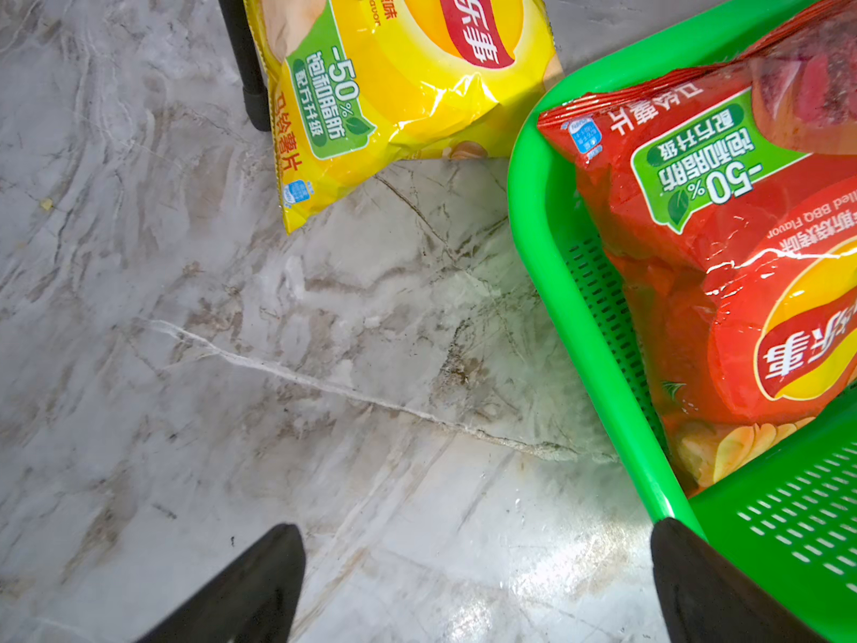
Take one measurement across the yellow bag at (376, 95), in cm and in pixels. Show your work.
Physical size: about 16.8 cm
Opposite edges: (271, 115), (559, 63)
Size in pixels = sqrt((559 - 271)^2 + (115 - 63)^2) = 293 px
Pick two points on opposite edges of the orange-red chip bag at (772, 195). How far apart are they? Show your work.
Physical size: about 15.8 cm
Opposite edges: (720, 64), (848, 383)
Size in pixels = sqrt((848 - 720)^2 + (383 - 64)^2) = 344 px
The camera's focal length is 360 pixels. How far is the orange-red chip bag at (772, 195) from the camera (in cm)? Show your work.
Distance = focal length * physical size / size in pixels = 360 * 15.8 / 344 = 16.5 cm
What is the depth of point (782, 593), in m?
0.164
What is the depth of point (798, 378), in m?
0.171
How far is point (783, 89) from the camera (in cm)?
16.0
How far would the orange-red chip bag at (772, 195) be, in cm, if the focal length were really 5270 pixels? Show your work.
Distance = focal length * physical size / size in pixels = 5270 * 15.8 / 344 = 242.1 cm
